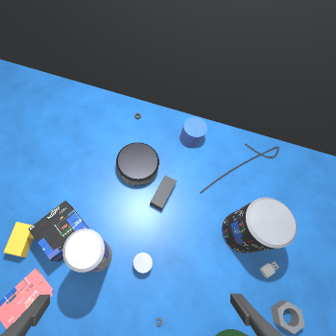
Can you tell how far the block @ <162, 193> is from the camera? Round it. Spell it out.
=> Forty-five centimetres.
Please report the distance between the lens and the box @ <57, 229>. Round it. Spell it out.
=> Thirty-six centimetres.
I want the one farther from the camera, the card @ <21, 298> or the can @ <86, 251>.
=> The card.
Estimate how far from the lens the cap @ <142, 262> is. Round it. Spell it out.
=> Thirty-nine centimetres.
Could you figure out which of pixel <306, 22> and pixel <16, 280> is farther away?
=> Pixel <306, 22>.
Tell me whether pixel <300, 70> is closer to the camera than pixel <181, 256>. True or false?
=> False.
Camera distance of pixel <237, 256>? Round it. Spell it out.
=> Forty-five centimetres.
